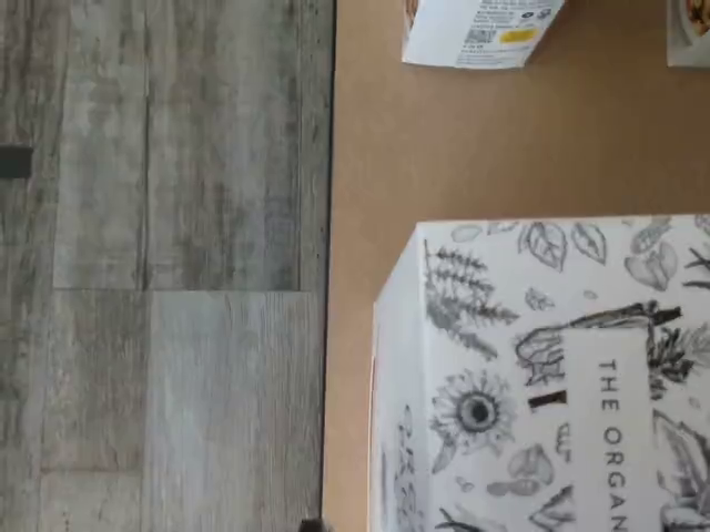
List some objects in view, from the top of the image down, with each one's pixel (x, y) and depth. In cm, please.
- white food carton: [458, 33]; 28.2 cm
- white food carton: [529, 375]; 11.9 cm

